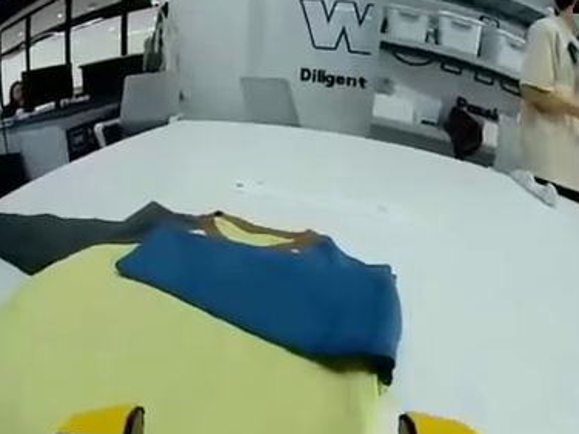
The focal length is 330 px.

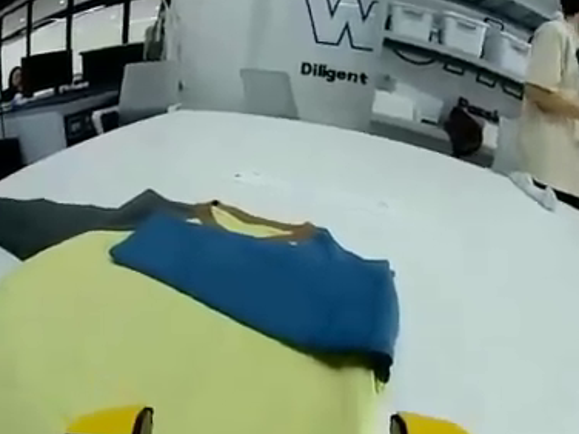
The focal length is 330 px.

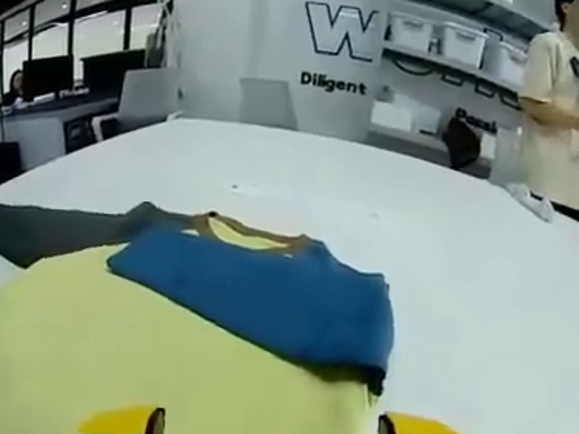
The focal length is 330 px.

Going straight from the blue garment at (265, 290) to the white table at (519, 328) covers 0.3 m.
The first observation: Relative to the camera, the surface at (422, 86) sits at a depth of 2.3 m.
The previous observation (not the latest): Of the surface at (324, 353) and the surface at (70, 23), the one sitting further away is the surface at (70, 23).
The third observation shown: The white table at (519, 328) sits 0.3 m from the camera.
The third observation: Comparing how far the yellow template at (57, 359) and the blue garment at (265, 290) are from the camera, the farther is the blue garment.
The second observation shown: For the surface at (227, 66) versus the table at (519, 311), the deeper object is the surface at (227, 66).
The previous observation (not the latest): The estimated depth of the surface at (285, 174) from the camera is 0.5 m.
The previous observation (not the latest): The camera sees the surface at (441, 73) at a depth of 2.2 m.
